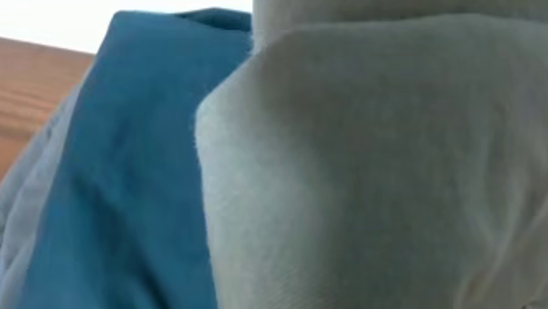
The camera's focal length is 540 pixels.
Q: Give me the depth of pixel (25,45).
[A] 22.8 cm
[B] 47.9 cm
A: B
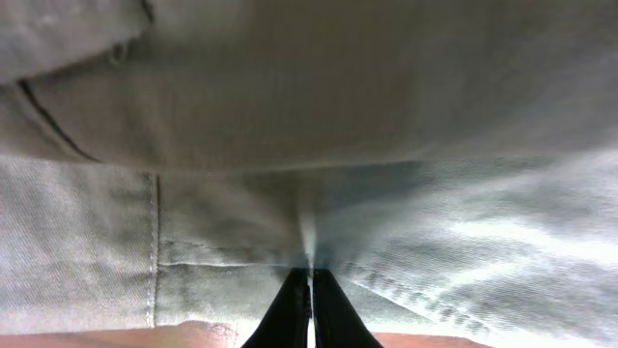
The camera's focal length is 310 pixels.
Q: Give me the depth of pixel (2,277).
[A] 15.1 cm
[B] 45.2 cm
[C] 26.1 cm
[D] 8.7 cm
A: D
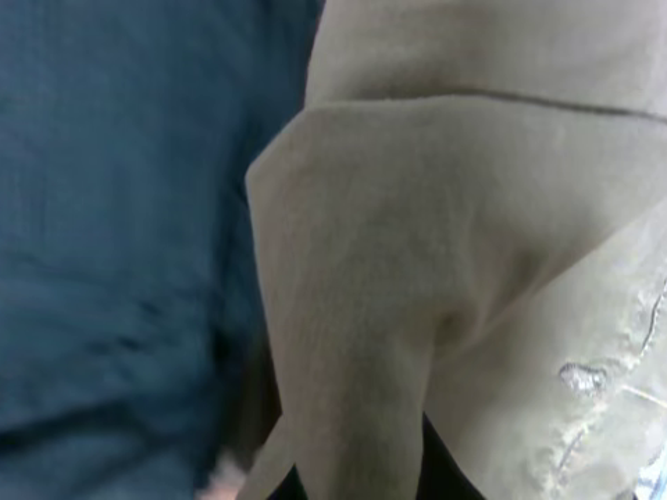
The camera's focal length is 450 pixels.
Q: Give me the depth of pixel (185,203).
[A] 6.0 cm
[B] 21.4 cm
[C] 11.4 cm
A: B
